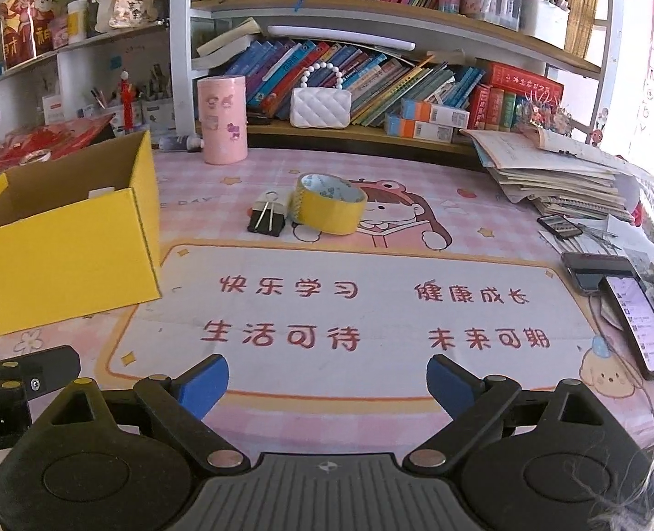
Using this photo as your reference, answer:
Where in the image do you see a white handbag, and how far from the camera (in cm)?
(322, 105), 65.8 cm

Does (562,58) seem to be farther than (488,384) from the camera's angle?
Yes

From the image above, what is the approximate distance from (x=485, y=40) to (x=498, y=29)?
0.421 feet

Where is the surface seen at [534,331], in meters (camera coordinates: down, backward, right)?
(0.066, -0.306, 0.216)

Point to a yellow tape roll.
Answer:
(331, 197)

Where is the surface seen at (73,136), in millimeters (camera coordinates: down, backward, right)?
(-308, -602, -590)

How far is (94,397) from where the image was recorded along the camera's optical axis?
67 millimetres

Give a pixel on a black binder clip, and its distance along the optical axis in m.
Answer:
(267, 220), 0.415 m

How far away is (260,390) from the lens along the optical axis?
0.24m

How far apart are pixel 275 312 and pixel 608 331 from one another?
0.39 meters

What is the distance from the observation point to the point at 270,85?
0.69 m

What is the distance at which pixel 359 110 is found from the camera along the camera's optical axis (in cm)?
70.8

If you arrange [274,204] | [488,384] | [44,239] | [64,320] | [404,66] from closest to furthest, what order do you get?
[488,384], [44,239], [64,320], [274,204], [404,66]

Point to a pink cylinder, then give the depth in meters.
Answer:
[223, 119], 0.552 meters

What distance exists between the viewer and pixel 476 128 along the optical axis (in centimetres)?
71.8

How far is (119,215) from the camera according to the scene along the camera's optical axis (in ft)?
0.80

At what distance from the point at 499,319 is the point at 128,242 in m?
0.36

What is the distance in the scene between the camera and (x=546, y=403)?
0.236 ft

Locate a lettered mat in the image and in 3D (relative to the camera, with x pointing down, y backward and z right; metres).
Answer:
(361, 312), at (0.044, -0.317, 0.032)

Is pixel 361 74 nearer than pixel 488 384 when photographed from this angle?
No

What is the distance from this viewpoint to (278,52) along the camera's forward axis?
648 millimetres

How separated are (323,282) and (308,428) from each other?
0.16 meters
